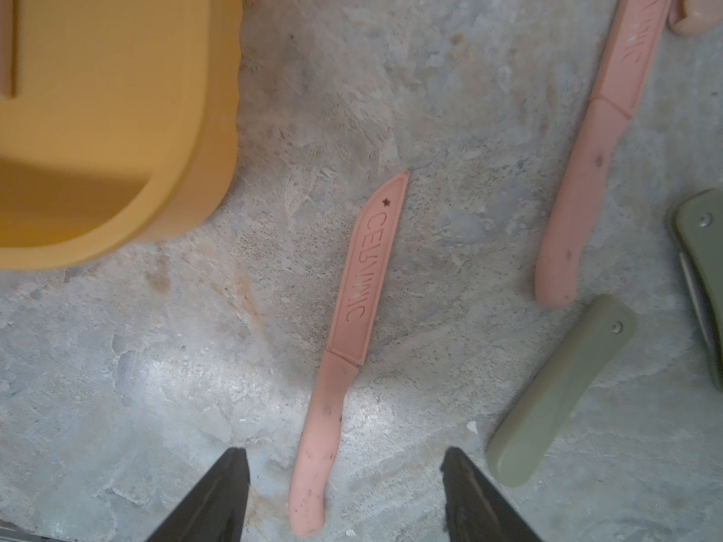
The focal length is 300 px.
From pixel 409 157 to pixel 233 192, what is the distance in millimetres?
85

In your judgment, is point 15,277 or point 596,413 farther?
point 596,413

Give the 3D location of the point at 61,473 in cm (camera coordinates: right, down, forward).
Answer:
(-15.7, 9.8, 14.5)

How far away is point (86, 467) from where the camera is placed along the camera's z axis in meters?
0.15

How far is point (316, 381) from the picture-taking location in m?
0.15

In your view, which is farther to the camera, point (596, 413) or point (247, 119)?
point (596, 413)

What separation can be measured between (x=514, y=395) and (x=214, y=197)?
0.17m

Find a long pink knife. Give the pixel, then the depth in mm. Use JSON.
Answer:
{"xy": [346, 329], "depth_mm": 146}

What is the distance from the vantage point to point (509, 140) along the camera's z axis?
0.15 meters

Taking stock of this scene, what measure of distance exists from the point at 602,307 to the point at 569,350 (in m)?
0.02

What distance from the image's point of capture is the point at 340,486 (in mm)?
157

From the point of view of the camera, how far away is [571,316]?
0.520 ft

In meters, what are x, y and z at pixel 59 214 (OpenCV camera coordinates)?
(-0.140, -0.025, 0.134)

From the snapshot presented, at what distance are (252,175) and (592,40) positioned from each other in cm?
16.8

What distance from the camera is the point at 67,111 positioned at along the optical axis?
0.13m

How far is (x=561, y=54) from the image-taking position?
15.0 centimetres

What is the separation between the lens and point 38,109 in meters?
0.13
